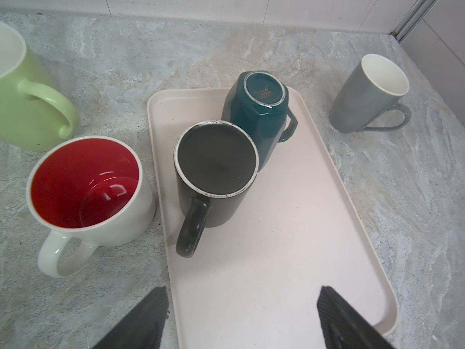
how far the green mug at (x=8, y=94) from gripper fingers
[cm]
25.0 cm
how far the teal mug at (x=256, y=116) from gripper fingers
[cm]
15.4 cm
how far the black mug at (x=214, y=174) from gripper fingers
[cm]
10.1 cm
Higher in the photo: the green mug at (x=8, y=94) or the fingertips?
the green mug at (x=8, y=94)
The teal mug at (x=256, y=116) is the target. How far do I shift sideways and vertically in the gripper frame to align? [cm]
1.1 cm to the right, then 5.0 cm up
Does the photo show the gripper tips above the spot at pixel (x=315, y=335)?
yes
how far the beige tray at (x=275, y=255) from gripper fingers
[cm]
16.8 cm
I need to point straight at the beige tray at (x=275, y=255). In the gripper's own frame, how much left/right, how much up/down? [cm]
4.0 cm to the right, then 10.7 cm down
